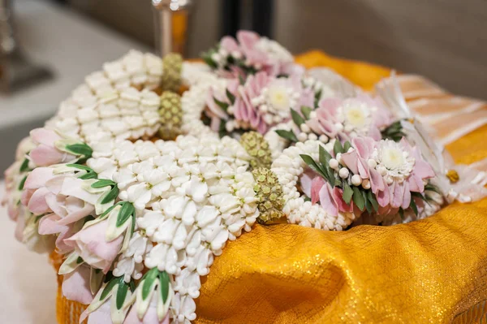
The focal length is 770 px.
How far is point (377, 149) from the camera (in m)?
0.499
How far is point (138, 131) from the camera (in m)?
0.559
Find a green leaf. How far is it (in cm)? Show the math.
Position in the image: (325, 165)
Opposite edges: (321, 145), (332, 185)
Apparent size = √((332 - 321)² + (185 - 145)²) = 41 px
Real size ≈ 2.7 cm
Depth = focal length · real size / apparent size = 770 · 2.7 / 41 = 50.7 cm
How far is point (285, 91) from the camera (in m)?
0.567
